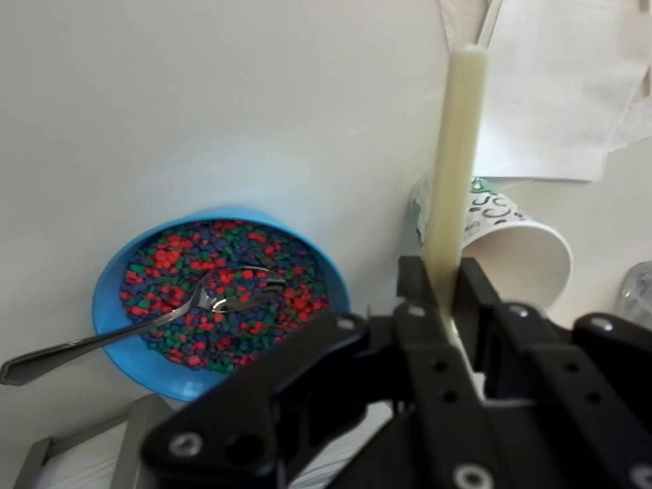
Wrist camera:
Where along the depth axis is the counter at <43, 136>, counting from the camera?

about 335mm

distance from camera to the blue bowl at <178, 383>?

about 398mm

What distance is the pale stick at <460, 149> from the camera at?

about 142mm

